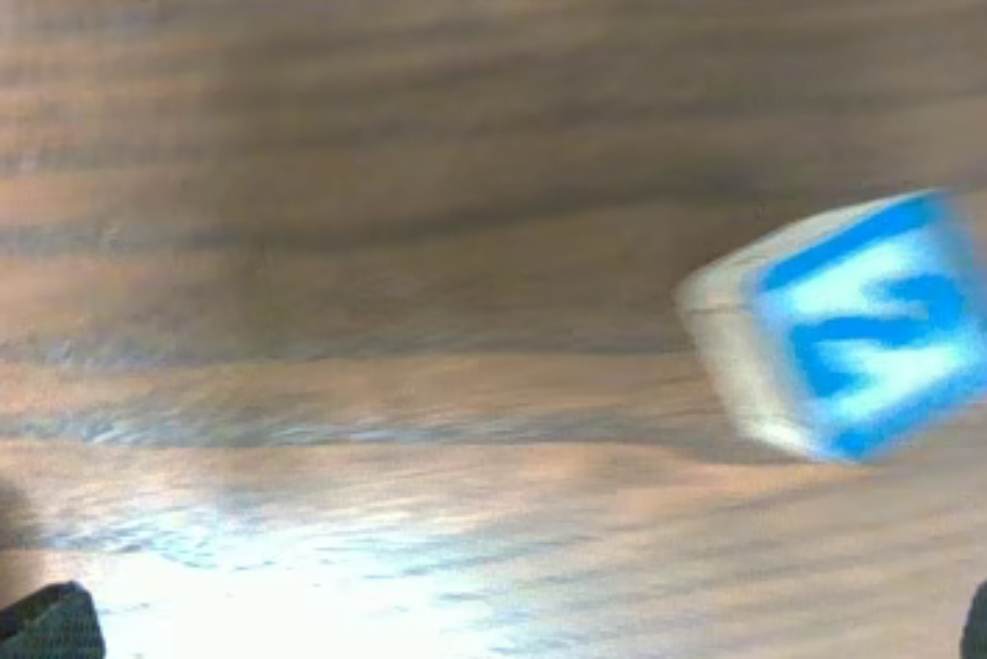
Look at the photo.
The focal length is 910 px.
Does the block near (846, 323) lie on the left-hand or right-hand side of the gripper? right
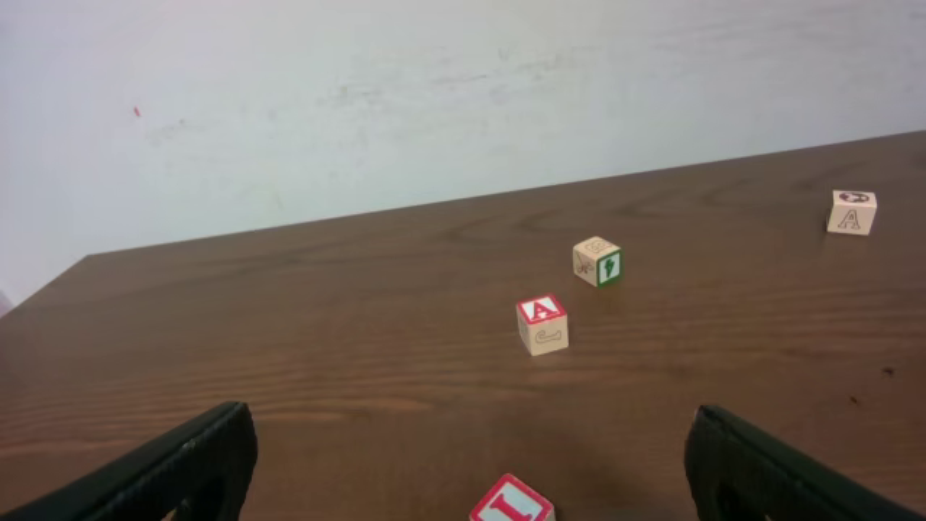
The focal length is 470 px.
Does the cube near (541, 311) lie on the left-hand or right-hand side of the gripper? right
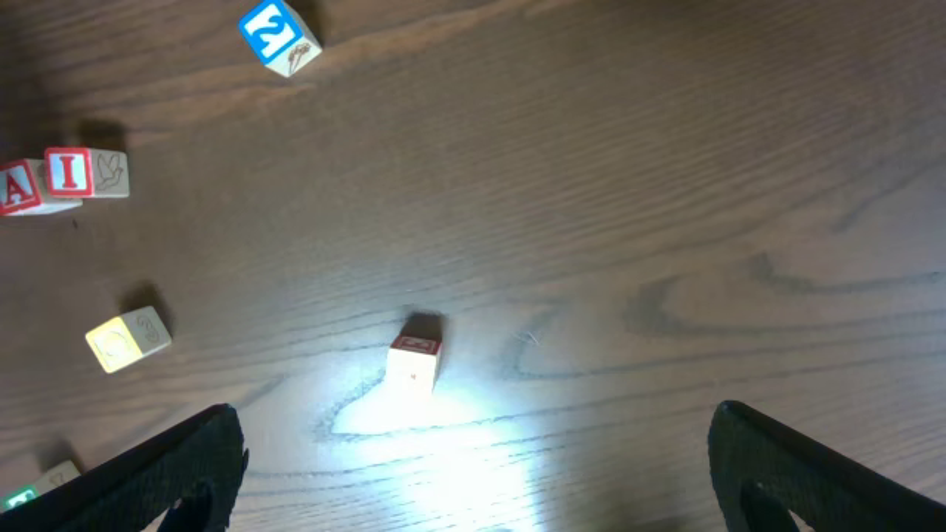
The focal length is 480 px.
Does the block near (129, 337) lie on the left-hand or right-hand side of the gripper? left
